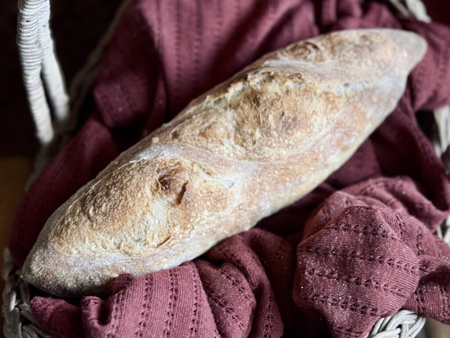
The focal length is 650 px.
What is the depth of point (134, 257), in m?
0.434
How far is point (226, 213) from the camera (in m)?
0.452
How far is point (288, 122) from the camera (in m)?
0.463
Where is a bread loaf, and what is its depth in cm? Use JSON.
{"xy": [225, 161], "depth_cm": 45.6}
